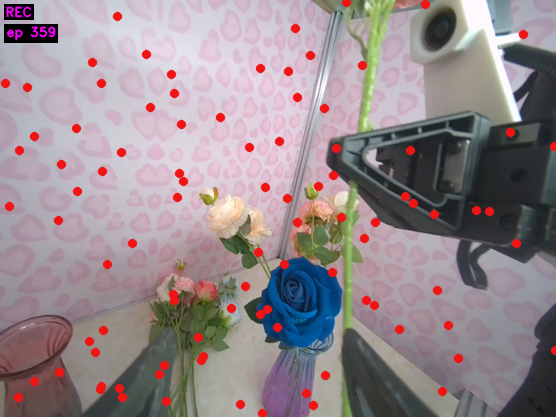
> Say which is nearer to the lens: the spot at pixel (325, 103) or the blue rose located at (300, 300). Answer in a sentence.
Of the two, the spot at pixel (325, 103) and the blue rose located at (300, 300), the one nearest the camera is the blue rose located at (300, 300).
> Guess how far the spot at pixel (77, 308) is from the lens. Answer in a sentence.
From the look of it, the spot at pixel (77, 308) is 23.2in from the camera.
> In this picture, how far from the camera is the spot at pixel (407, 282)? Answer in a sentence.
Relative to the camera, the spot at pixel (407, 282) sits at a depth of 31.8in.
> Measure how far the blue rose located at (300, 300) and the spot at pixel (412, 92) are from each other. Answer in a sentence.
The actual distance between the blue rose located at (300, 300) and the spot at pixel (412, 92) is close to 31.0in.
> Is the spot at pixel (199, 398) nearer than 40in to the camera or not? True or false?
true
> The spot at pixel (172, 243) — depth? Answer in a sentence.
Looking through the camera, the spot at pixel (172, 243) is about 28.8in away.
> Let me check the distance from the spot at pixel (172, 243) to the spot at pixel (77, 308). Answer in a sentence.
distance from the spot at pixel (172, 243) to the spot at pixel (77, 308) is roughly 11.4in
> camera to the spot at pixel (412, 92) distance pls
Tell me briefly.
The scene depth at the spot at pixel (412, 92) is 29.7in.
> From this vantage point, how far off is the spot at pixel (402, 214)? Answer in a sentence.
The spot at pixel (402, 214) has a depth from the camera of 5.9in.
